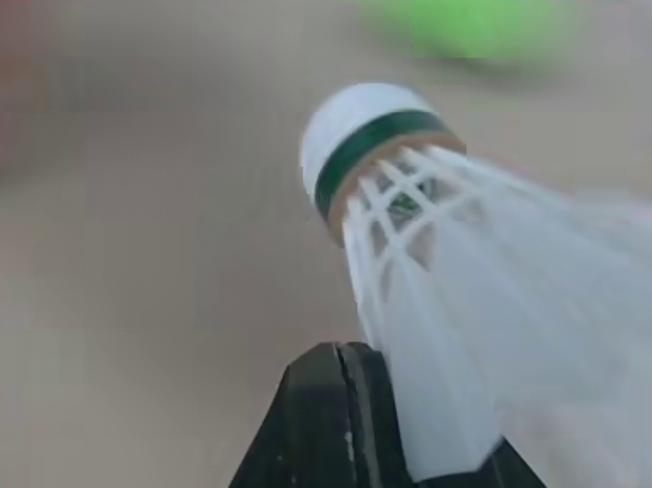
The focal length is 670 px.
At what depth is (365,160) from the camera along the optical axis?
0.10 metres

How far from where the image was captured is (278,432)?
67 millimetres

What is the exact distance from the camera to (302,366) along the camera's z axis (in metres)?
0.07

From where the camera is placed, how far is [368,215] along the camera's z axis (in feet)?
0.32

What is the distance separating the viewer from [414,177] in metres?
0.10

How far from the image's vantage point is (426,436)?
64 mm

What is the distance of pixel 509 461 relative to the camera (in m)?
0.06

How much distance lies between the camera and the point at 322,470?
0.06 meters
